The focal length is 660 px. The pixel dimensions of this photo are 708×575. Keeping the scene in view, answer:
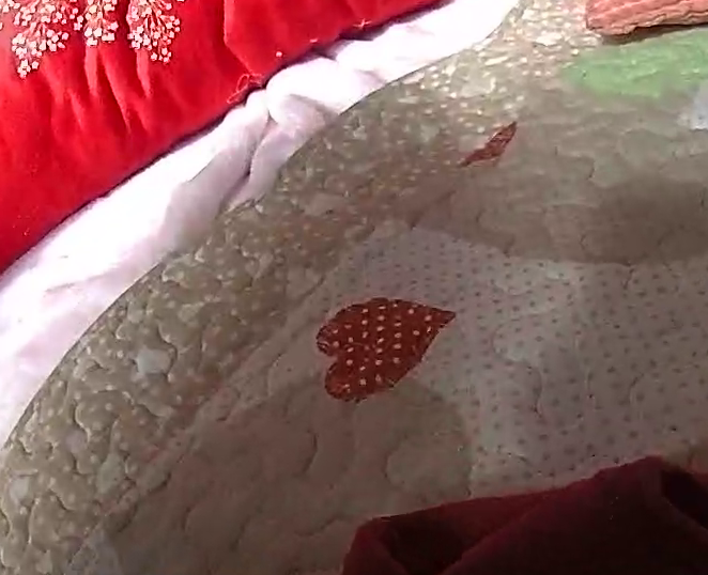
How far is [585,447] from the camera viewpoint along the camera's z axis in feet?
0.485

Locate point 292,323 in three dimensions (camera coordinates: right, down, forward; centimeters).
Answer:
(-2.2, 1.2, 23.3)

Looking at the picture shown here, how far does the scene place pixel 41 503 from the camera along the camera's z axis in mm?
220

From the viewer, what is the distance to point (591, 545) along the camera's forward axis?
0.096m

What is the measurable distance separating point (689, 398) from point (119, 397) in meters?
0.199

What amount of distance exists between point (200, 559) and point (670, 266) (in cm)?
16.0

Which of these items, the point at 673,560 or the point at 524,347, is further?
the point at 524,347

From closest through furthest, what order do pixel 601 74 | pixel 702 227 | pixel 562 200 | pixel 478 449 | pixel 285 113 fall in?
pixel 478 449
pixel 702 227
pixel 562 200
pixel 601 74
pixel 285 113

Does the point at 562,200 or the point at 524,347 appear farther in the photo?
the point at 562,200

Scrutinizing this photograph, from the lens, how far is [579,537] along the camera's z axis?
3.86 inches

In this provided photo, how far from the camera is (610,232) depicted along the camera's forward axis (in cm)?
20.0

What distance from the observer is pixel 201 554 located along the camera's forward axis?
17.5 centimetres

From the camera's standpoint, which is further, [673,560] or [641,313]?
[641,313]

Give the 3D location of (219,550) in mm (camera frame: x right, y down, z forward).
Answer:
(-40, 70, 173)

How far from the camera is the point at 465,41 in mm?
383

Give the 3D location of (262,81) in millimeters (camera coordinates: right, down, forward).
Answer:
(-70, -145, 448)

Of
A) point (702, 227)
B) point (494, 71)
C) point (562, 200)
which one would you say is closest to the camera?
point (702, 227)

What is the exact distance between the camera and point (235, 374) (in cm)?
22.6

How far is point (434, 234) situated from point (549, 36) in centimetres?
16.7

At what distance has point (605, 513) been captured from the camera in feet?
0.321

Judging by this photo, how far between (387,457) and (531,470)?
0.040m

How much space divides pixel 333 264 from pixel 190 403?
0.235 ft

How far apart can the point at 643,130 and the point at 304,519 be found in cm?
18.5
